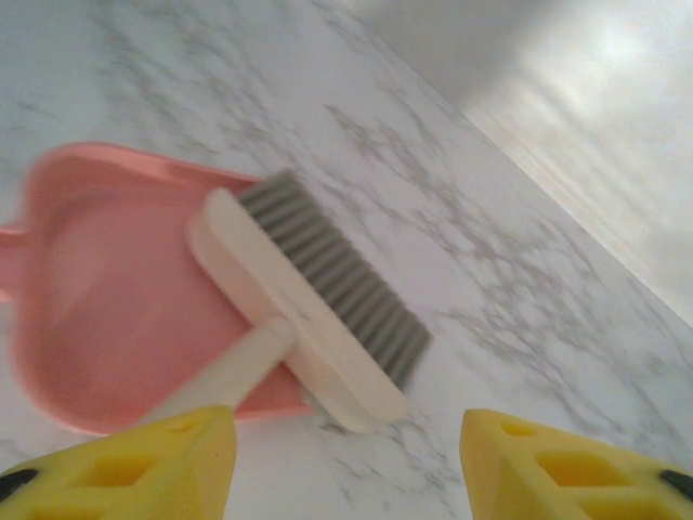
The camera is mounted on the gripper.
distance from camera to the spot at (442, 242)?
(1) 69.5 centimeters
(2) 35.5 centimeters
2
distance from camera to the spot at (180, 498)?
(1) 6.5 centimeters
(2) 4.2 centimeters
1
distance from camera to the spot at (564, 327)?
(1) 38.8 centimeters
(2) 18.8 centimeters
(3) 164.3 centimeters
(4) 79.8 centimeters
1
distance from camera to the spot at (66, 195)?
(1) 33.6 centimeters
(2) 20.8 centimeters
2
